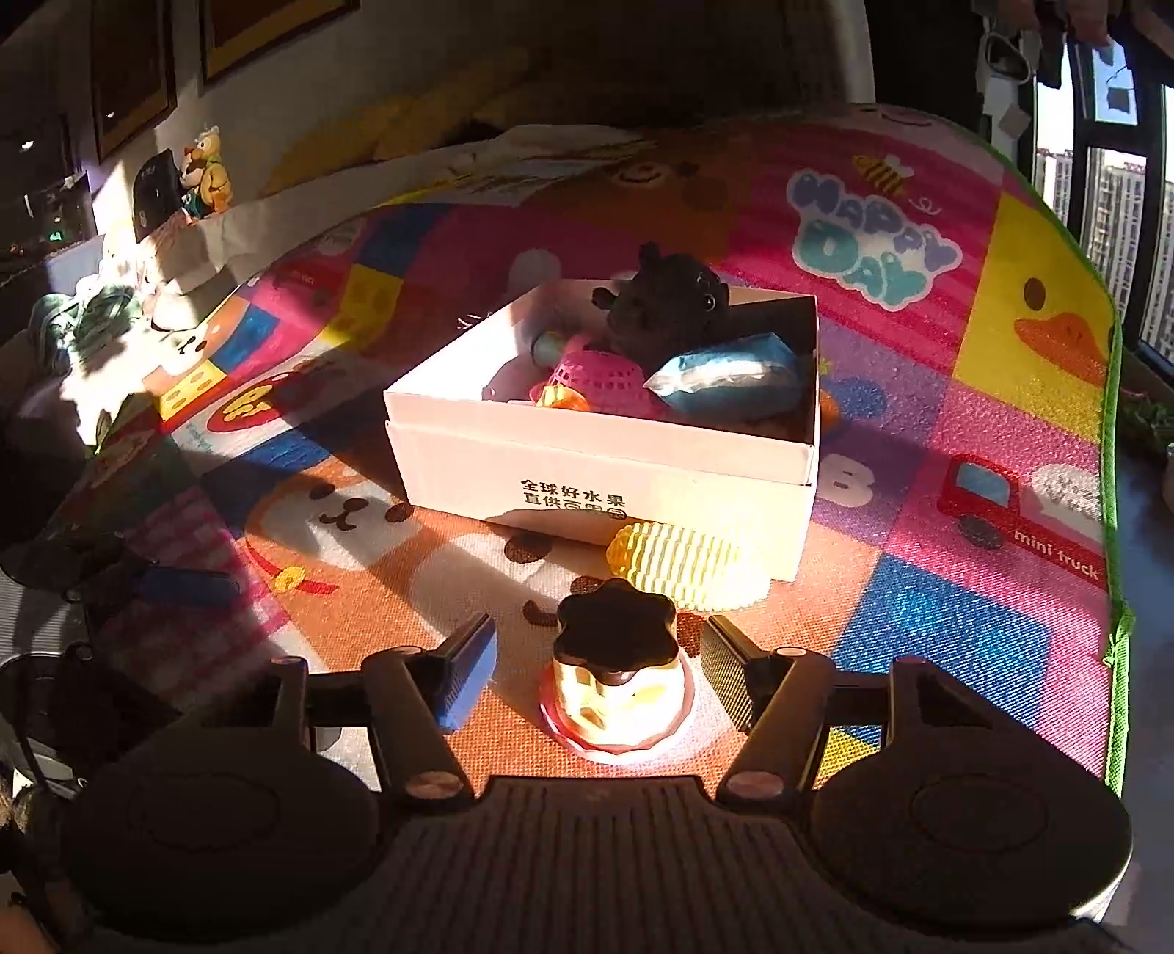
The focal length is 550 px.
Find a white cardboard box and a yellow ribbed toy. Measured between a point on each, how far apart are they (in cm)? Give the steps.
White cardboard box: pixel (587, 470), depth ~ 22.3 cm
Yellow ribbed toy: pixel (678, 561), depth ~ 20.2 cm
Difference across the image ~ 4.9 cm
Depth difference = 22.3 - 20.2 = 2.1 cm
Straight-line distance = sqrt(difference across the image**2 + depth difference**2) = sqrt(4.9**2 + 2.1**2) = 5.3 cm
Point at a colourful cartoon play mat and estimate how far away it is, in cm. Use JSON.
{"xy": [954, 587], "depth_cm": 20.8}
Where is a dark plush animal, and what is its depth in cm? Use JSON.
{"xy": [664, 304], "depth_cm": 30.3}
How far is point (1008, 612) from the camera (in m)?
0.191
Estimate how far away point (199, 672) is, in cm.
19.1
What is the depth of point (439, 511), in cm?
27.8
